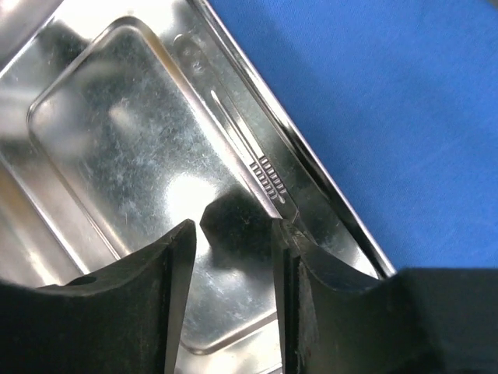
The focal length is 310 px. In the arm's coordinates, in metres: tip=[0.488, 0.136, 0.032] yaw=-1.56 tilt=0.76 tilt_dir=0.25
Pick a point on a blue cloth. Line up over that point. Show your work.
Blue cloth: at (386, 83)
Spot straight below the gripper: (235, 222)
Gap right in the picture: about 0.068 m
Gap up in the picture: about 0.065 m
Picture right, in the arm's axes = (cos(yaw), sin(yaw)) = (cos(-1.56), sin(-1.56)) = (0.011, -1.000)
Picture up, in the arm's axes = (-sin(yaw), cos(yaw)) = (1.000, 0.011)
Move = gap right * picture right + gap up * picture up = 0.068 * (0.011, -1.000) + 0.065 * (1.000, 0.011) = (0.066, -0.067) m
Target = tip + move = (0.488, 0.136) + (0.066, -0.067) = (0.554, 0.069) m
Distance to move = sqrt(0.066^2 + (-0.067)^2) = 0.094 m
Lined up before moving (within 0.02 m)? 0.094 >= 0.02, so no
